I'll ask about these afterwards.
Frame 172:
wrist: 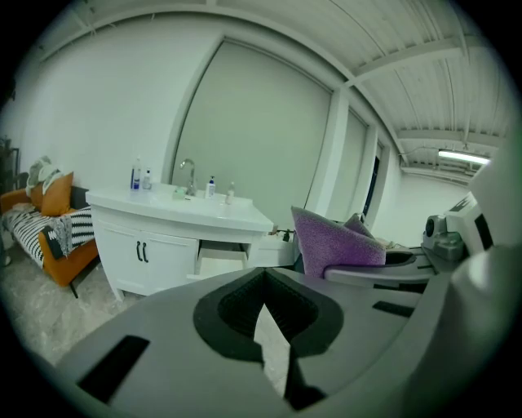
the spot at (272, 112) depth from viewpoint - 108.6 cm
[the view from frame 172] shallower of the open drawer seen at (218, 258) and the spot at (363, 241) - the spot at (363, 241)
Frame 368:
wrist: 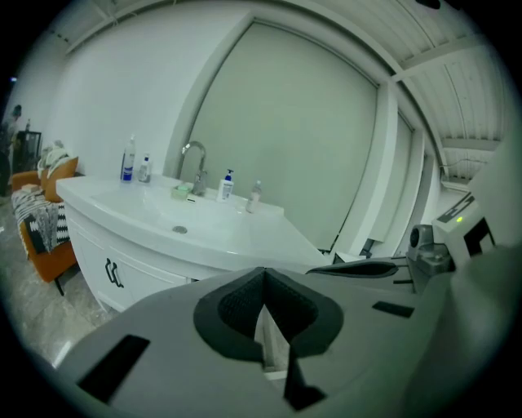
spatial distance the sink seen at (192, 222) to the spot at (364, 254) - 212.3 cm
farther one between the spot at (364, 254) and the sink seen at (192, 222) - the spot at (364, 254)
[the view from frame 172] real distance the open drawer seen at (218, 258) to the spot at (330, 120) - 192.0 cm
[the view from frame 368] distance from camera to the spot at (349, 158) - 94.1 cm
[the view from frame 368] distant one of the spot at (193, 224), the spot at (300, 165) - the spot at (300, 165)
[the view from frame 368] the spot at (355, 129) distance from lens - 87.3 cm
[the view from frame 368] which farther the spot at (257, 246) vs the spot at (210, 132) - the spot at (210, 132)
